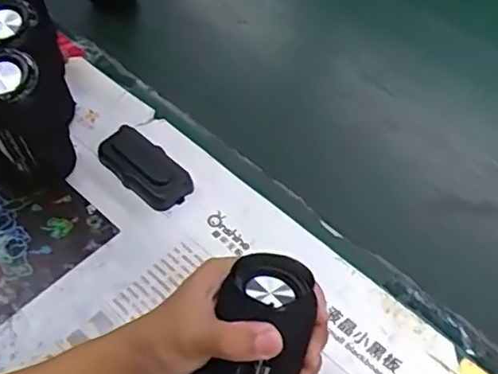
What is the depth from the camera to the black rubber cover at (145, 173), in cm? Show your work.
Opposite edges: (110, 136), (182, 202)
Physical size parallel to the image plane ≈ 10.2 cm
Size in the image = √((182 − 110)² + (202 − 136)²) = 98 px
Focal length ≈ 600 px
Depth = focal length × physical size ÷ size in the image = 600 × 10.2 ÷ 98 = 62.4 cm
